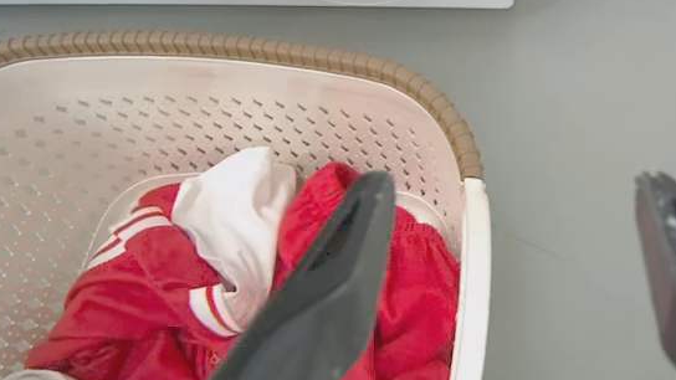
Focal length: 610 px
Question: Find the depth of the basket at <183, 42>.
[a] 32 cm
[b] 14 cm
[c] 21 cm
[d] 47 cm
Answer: a

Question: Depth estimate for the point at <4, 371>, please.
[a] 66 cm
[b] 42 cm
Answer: b

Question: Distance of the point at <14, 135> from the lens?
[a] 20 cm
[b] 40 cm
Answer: b

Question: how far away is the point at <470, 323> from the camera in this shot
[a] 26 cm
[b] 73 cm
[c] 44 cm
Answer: a

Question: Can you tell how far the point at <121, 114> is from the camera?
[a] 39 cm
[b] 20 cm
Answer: a

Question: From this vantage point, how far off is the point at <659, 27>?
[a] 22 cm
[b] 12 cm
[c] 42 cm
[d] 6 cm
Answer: c

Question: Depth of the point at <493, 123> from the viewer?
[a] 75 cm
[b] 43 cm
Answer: b

